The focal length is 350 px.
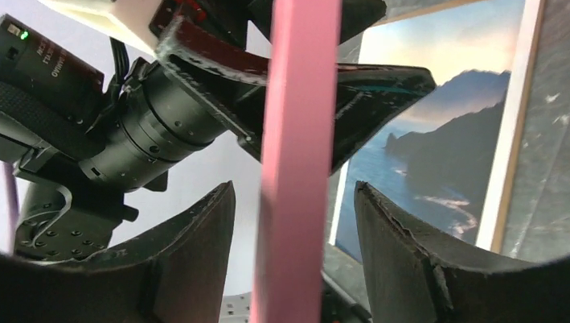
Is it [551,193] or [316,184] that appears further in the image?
[551,193]

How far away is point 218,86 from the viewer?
141mm

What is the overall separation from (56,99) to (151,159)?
0.192 feet

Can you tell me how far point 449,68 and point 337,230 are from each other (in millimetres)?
337

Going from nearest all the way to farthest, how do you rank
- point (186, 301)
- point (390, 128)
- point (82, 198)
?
point (186, 301), point (82, 198), point (390, 128)

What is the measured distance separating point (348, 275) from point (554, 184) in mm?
357

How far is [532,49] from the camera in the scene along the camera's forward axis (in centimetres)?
35.1

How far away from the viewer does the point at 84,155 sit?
0.696 ft

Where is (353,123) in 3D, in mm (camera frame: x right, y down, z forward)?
(34, -19, 172)

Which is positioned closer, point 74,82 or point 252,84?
point 252,84

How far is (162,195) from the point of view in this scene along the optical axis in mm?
779

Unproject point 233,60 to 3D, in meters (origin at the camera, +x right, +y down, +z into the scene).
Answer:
(-0.020, -0.040, 0.137)

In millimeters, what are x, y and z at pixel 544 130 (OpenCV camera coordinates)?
(264, -31, 339)

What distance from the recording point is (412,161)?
1.603ft

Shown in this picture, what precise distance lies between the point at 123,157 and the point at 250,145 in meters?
0.10

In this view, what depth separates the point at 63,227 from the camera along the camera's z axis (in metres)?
0.23

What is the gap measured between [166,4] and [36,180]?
0.444ft

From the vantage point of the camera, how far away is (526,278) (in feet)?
0.14

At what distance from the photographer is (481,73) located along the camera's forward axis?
40.3cm

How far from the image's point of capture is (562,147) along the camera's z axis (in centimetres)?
32.4

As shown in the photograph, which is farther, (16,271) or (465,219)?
(465,219)

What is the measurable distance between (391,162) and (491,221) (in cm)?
17.2

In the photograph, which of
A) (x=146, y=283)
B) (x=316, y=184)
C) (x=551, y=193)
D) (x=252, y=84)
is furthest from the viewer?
(x=551, y=193)
